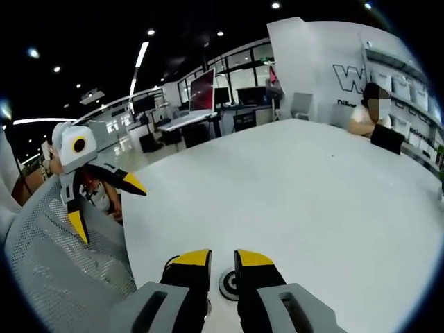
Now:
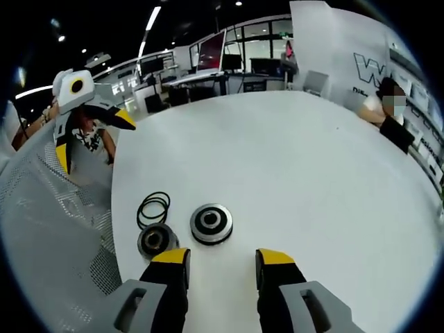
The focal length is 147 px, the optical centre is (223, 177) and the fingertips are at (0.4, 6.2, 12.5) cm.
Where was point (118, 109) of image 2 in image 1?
[124, 171]
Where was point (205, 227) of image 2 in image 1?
[230, 286]
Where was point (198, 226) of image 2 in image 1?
[226, 285]
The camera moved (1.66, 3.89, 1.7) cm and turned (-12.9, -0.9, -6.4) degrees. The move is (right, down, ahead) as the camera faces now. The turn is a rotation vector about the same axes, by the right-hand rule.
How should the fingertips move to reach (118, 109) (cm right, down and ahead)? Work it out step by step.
Match in image 1: (124, 171)
Lens distortion: too large to triangulate
Depth by eye ≈ 18.5 cm
Right of the camera ≈ -17.9 cm
Down from the camera ≈ -11.6 cm
From the fingertips = (right, down, depth) - fingertips = (-17.9, -11.6, 18.5) - (0.4, 6.2, 12.5) = (-18.3, -17.8, 6.0) cm
Would the fingertips close on that exact spot? no
